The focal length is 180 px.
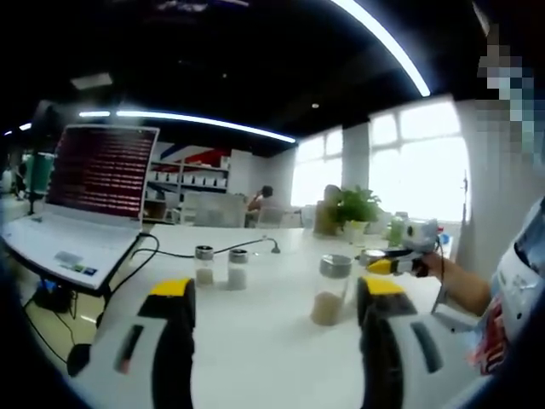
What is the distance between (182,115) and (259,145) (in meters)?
2.898

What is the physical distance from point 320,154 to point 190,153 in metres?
3.743

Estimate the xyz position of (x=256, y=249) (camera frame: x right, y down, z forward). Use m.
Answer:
(-0.092, 0.207, 0.760)

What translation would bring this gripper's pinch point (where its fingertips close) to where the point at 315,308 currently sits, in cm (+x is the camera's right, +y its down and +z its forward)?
(6.9, 13.5, 14.3)

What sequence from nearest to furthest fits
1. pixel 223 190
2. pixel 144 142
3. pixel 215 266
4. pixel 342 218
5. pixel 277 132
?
pixel 144 142 → pixel 215 266 → pixel 342 218 → pixel 277 132 → pixel 223 190

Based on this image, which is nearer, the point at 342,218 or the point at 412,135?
the point at 342,218

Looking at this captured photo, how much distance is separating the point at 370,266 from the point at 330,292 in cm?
9.7

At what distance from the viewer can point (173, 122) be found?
12.919 feet

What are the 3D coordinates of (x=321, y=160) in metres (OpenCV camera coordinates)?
(0.985, -0.931, 3.845)

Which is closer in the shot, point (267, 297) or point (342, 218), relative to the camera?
point (267, 297)

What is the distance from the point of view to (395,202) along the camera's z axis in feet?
7.282

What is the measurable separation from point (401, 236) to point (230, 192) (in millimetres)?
4973

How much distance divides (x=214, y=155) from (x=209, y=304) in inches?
212.09

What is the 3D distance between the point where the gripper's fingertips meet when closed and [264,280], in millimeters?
359

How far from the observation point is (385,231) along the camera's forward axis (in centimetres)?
122.4

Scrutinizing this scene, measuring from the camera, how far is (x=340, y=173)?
3.334 m

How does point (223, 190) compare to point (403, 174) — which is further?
point (223, 190)

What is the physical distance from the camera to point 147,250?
0.490 meters

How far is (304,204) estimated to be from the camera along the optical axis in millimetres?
4245

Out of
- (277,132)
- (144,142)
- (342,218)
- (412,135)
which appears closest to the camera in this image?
(144,142)

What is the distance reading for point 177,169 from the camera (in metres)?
4.570

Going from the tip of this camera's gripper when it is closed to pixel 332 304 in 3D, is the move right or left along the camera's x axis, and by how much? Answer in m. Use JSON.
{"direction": "right", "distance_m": 0.095}

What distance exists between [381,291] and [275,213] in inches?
112.70

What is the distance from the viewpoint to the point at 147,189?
4108 mm

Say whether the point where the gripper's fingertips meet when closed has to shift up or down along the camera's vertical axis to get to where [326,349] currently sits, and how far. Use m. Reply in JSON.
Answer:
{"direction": "down", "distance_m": 0.167}

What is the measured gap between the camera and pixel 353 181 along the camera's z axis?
2.983 metres

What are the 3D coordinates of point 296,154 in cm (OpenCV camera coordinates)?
(52.3, -129.5, 473.2)
